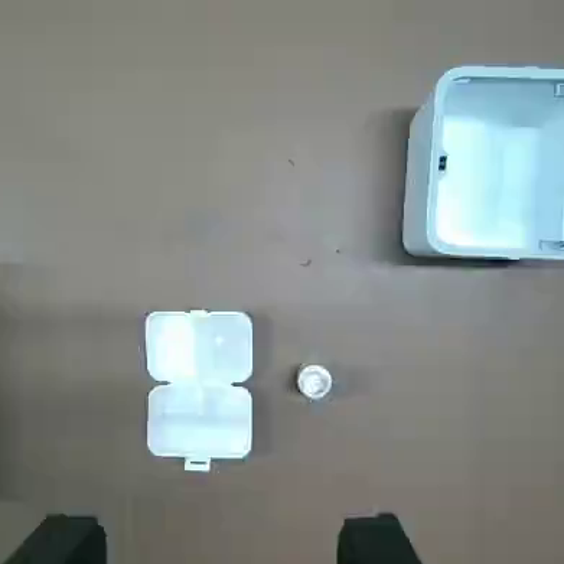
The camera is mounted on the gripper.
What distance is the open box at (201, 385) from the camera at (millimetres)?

587 millimetres.

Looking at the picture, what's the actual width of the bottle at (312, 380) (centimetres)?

3.9 centimetres.

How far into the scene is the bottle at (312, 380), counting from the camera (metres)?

0.552 metres.

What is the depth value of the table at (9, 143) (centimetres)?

57.2 centimetres.

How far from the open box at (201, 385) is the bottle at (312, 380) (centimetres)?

11.9 centimetres.

